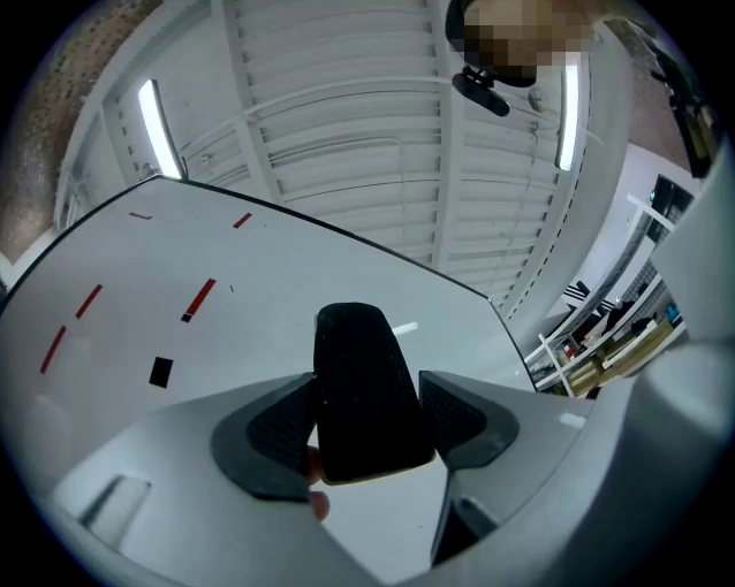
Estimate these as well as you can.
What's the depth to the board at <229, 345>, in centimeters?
Approx. 15 centimeters
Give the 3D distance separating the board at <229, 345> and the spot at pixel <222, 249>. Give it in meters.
Approx. 0.16 meters
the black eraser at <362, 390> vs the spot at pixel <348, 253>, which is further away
The spot at pixel <348, 253>
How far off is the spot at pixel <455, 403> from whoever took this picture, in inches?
Approx. 3 inches
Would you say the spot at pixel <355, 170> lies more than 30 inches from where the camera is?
Yes
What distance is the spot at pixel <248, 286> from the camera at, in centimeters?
Approx. 20 centimeters
